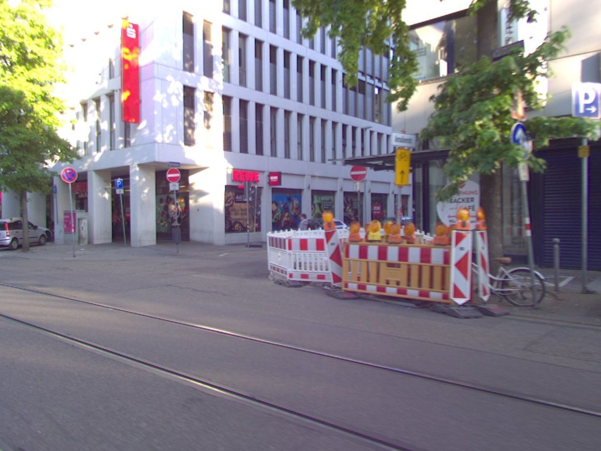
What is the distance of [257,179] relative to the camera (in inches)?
1039

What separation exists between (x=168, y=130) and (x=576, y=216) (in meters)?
16.2

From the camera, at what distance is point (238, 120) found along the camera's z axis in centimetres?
2530

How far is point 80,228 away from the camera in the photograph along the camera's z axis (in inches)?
948

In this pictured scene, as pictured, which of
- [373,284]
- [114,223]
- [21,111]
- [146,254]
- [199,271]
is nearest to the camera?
[373,284]

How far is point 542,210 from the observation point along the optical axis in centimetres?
1257

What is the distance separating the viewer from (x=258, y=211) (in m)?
23.7

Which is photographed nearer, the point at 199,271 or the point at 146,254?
the point at 199,271

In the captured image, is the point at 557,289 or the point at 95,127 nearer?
the point at 557,289

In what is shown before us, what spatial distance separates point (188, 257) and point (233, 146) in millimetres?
8450

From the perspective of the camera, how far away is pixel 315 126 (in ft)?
102

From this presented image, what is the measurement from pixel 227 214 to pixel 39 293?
636 inches

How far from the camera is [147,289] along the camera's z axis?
9674mm

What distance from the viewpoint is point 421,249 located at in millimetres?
8297

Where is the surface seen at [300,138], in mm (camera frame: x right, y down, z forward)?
(-40, -5221, 30074)

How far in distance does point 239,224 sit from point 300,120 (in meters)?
8.35

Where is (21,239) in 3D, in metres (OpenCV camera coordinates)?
(-13.23, 0.67, 21.85)

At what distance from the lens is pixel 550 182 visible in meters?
12.5

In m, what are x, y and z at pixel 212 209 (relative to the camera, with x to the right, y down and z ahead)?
(-4.45, -0.77, 23.88)

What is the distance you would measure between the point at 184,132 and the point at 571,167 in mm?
16186

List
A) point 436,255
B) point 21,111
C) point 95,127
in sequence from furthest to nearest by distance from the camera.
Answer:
point 95,127 → point 21,111 → point 436,255

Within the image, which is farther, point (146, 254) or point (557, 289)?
point (146, 254)

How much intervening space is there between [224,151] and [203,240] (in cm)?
463
